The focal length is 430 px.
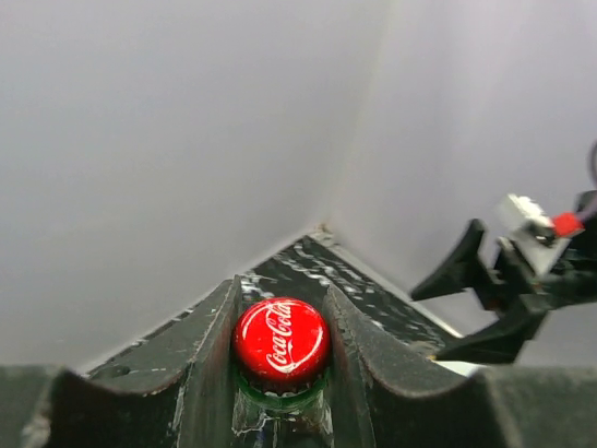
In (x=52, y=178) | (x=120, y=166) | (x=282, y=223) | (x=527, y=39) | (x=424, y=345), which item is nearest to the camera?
(x=52, y=178)

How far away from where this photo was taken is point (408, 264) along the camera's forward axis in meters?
1.040

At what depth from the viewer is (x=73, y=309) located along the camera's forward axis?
66.9 centimetres

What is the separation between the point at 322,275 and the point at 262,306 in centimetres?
91.6

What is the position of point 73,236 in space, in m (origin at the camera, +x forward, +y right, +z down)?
(0.609, -0.326, 0.018)

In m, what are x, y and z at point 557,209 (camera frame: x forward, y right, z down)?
(0.774, 0.463, -0.026)

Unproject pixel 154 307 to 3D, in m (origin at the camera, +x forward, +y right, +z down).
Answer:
(0.813, -0.277, 0.161)

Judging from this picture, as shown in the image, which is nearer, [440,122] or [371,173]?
[440,122]

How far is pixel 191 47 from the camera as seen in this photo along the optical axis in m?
0.606

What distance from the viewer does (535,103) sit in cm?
74.8

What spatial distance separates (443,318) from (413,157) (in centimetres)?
37.8

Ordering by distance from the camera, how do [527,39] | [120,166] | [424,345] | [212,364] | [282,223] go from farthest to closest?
[282,223] → [424,345] → [527,39] → [120,166] → [212,364]

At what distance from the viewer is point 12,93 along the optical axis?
1.522 ft

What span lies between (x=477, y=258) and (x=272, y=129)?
473mm

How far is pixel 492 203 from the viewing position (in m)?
0.852

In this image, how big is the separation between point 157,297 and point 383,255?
56.2 centimetres

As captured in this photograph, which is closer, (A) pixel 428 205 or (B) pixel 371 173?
(A) pixel 428 205

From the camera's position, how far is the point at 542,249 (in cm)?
40.8

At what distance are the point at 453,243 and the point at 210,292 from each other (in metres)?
0.540

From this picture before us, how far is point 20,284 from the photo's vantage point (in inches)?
22.77

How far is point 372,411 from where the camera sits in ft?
0.230

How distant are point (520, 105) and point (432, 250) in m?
0.355

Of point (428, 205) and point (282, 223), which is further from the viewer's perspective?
point (282, 223)
